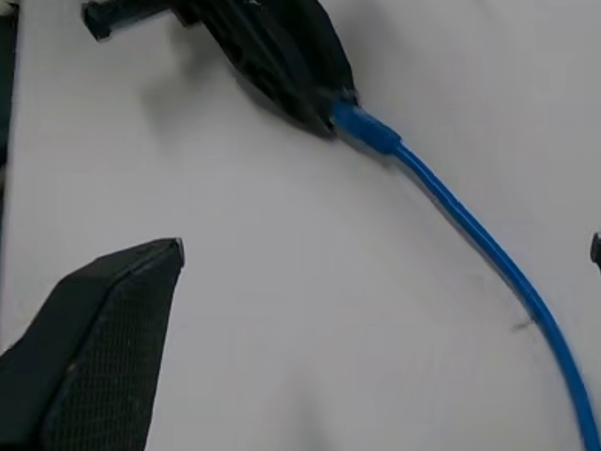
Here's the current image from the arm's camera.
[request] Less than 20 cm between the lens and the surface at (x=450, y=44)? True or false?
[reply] False
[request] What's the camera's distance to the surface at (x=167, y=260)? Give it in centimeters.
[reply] About 9.6 cm
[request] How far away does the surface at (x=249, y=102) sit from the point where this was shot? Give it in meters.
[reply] About 0.251 m
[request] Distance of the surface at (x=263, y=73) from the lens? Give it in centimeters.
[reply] About 23.3 cm
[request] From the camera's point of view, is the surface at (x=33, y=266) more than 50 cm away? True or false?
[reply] False
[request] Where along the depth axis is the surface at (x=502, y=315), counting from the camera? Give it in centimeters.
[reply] About 18.4 cm
